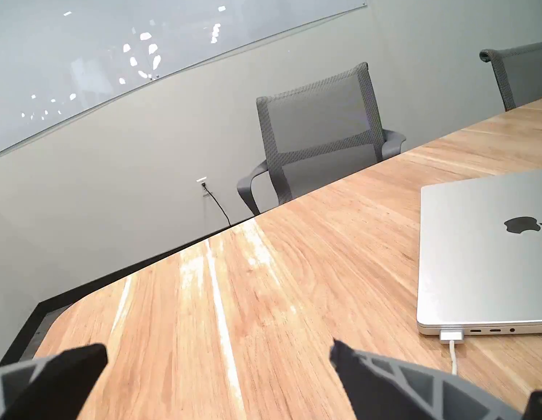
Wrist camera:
Operator: Now find how far the surface at (519,108) is from the surface at (251,246).
1) 74 cm
2) 158 cm
Robot: 1)
Operator: The surface at (519,108) is how far from the camera?
1) 150 cm
2) 84 cm
3) 479 cm
4) 268 cm
Robot: 2)
Operator: What's the camera's distance to the surface at (27,345)?
1) 206 cm
2) 108 cm
3) 747 cm
4) 393 cm
Robot: 1)
Operator: What's the range from the camera to the surface at (37,68)?
1) 399 cm
2) 206 cm
Robot: 2)
Operator: What's the camera depth reading for the surface at (251,246)?
1) 27 cm
2) 59 cm
3) 6 cm
4) 13 cm
Robot: 2)
Operator: Estimate how far from the lens the surface at (424,198) is.
1) 110 cm
2) 51 cm
Robot: 2)
Operator: Quick one: depth of the surface at (406,190)?
1) 114 cm
2) 17 cm
3) 60 cm
4) 32 cm
Robot: 3)
Operator: What's the range from the camera to the surface at (28,8)?
1) 196 cm
2) 509 cm
3) 315 cm
4) 821 cm
Robot: 1)
